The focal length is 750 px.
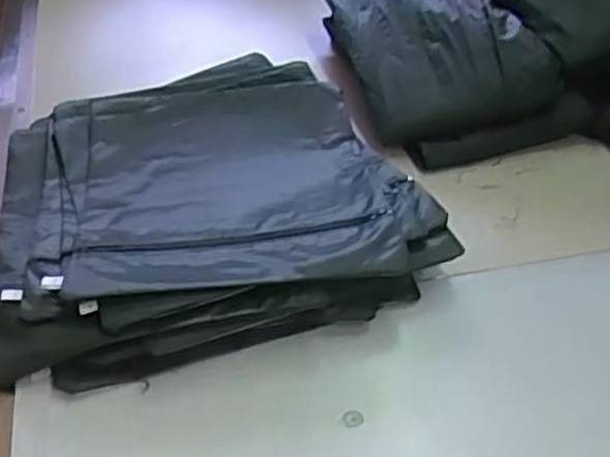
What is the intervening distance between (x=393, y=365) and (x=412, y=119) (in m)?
0.30

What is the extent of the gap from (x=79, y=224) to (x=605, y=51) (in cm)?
59.2

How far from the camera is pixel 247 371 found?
0.56m

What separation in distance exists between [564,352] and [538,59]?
1.075ft

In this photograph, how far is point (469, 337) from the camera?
1.926 ft

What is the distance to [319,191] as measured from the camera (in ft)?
2.22

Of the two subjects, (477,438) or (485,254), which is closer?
(477,438)

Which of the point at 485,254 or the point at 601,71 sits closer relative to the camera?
the point at 485,254

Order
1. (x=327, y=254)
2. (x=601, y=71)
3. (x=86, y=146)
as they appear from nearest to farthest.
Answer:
1. (x=327, y=254)
2. (x=86, y=146)
3. (x=601, y=71)

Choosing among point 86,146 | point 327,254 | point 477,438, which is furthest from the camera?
point 86,146

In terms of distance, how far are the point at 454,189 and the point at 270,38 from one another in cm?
52.5

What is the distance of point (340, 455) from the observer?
517 millimetres

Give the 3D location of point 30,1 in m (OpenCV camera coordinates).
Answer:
(-0.385, -0.319, 1.032)

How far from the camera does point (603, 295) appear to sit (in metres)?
0.62

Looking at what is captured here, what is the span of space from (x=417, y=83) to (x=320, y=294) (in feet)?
1.07

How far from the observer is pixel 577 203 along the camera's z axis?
0.71 meters

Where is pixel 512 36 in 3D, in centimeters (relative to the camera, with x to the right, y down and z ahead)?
(21.2, -19.7, 77.7)

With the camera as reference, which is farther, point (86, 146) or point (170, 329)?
point (86, 146)

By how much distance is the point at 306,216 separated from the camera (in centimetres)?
64.9

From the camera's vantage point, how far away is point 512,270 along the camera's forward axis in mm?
649

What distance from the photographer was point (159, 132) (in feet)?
2.48

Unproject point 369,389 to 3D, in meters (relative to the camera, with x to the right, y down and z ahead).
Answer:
(0.047, 0.118, 0.555)

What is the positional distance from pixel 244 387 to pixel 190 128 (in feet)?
1.02
